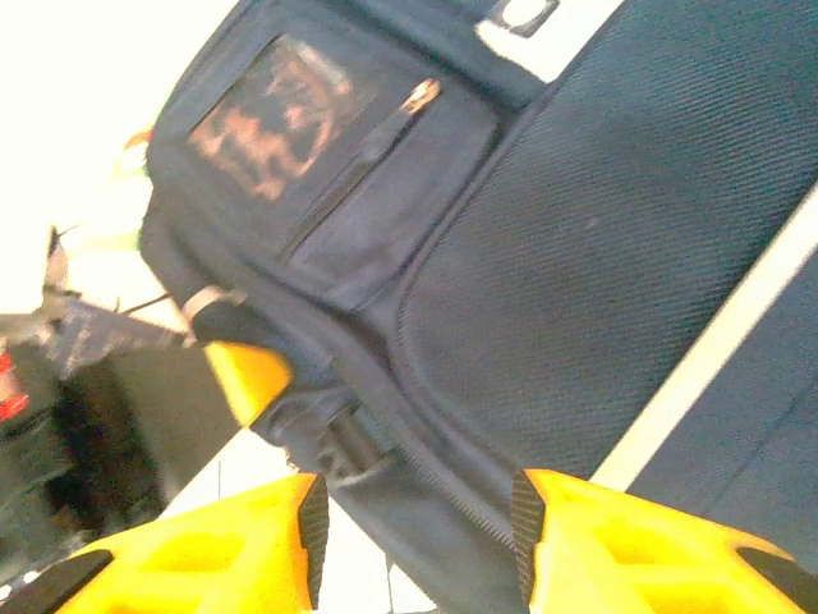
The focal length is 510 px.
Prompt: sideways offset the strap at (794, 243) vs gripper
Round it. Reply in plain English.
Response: 4 inches to the right to line up with the strap at (794, 243).

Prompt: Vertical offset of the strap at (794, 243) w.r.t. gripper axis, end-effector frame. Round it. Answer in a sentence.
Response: Shift 1 inch up to line up.

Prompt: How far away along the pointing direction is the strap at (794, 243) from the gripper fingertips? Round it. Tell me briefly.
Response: Approximately 3 inches.

